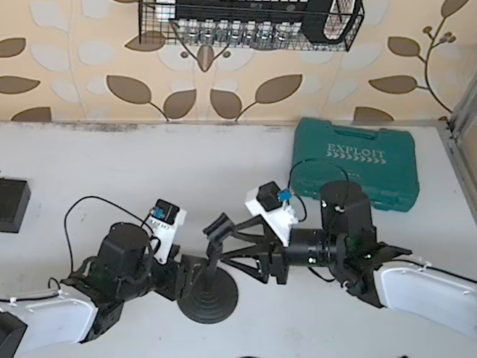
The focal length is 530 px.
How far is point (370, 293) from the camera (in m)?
0.68
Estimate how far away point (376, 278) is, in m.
0.66
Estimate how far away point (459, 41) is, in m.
1.10
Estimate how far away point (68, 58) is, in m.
1.12
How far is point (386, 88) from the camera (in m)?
1.19
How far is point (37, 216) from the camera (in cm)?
106.8
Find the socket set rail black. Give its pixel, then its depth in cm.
(237, 13), 85.6 cm
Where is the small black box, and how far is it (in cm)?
(4, 210), 102.8 cm
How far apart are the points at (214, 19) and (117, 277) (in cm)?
44.3
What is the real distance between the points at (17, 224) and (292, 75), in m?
0.66
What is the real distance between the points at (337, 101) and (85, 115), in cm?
58.2
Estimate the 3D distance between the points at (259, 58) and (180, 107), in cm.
21.5
